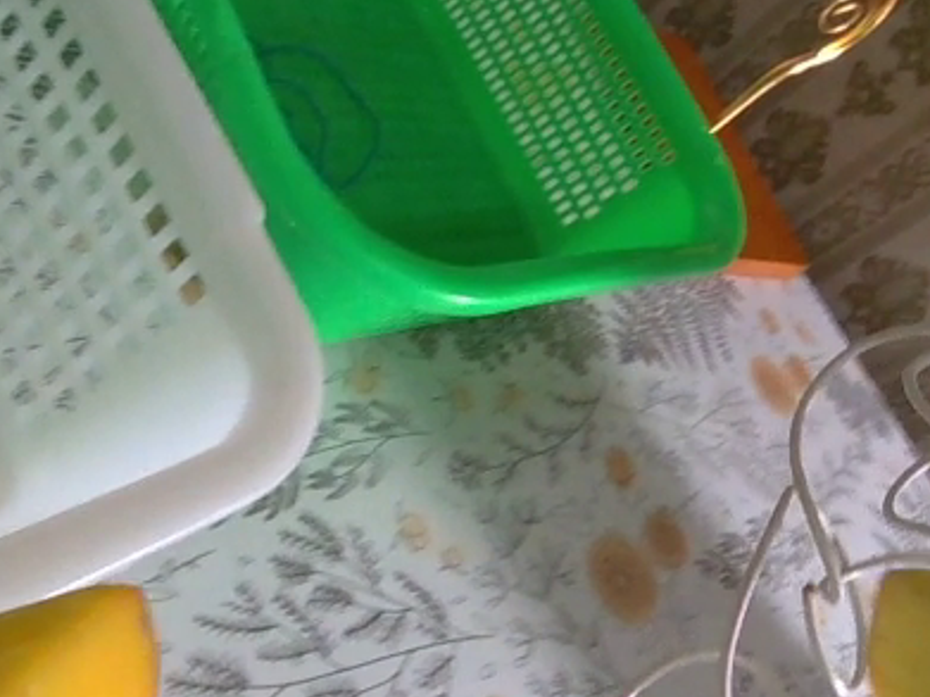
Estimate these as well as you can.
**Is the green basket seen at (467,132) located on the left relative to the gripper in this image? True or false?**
true

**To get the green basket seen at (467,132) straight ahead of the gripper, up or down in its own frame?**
down

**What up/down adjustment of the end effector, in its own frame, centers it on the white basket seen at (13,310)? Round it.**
4 cm down

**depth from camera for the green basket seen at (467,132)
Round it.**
about 49 cm

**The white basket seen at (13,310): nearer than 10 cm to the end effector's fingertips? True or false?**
false

